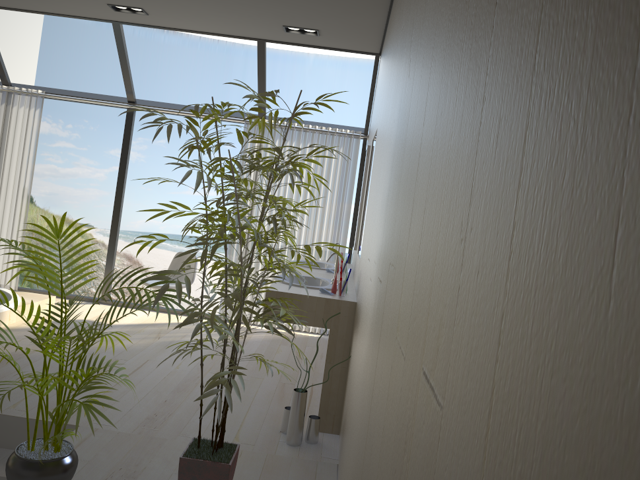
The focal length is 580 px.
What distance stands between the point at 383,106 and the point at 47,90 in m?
4.35

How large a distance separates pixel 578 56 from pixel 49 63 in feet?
53.0

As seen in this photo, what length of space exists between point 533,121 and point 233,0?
14.2ft

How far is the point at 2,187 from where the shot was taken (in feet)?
19.7

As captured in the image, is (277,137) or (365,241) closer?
(365,241)

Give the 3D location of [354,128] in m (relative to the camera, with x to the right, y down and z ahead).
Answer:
(0.35, -1.15, 5.97)

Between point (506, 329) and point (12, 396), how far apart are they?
11.7 feet

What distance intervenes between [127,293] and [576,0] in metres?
16.6

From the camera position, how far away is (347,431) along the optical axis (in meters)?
2.58

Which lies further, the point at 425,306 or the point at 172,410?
the point at 172,410

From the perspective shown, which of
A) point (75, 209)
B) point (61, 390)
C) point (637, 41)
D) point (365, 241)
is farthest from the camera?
point (75, 209)

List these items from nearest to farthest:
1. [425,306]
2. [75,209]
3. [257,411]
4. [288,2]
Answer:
[425,306] < [257,411] < [288,2] < [75,209]

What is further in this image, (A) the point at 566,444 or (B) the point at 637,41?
(A) the point at 566,444

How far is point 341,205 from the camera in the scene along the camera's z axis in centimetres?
591

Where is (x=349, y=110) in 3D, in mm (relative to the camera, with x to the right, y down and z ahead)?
(805, -3585, 15989)

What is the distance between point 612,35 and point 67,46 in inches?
643

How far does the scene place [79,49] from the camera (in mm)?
14702

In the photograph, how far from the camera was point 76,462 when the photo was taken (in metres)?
2.39

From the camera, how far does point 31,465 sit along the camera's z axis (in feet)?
7.41

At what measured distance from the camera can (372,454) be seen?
4.53ft

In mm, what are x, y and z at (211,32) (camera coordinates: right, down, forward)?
(-1001, -1909, 5264)

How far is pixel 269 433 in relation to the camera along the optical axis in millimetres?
3350

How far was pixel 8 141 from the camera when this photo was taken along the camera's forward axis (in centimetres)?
598
